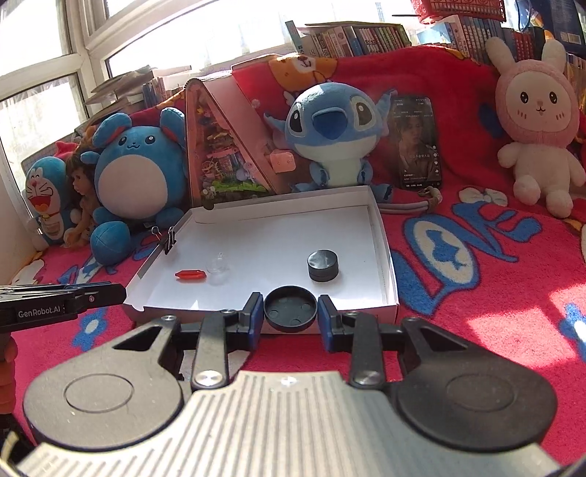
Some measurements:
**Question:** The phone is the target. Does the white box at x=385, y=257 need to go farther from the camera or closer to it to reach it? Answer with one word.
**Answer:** farther

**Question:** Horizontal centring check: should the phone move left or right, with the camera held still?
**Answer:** left

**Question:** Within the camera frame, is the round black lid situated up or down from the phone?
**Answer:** down

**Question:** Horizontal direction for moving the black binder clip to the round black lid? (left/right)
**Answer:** right

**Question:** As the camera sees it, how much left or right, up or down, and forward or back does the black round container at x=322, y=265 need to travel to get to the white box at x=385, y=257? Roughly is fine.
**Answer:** 0.06 m to the right, 0.01 m up, 0.02 m back

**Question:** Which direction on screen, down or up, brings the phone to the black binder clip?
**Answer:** down

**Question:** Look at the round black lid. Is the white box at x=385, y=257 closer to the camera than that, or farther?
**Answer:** farther

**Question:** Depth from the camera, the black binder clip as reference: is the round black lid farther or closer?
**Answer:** closer

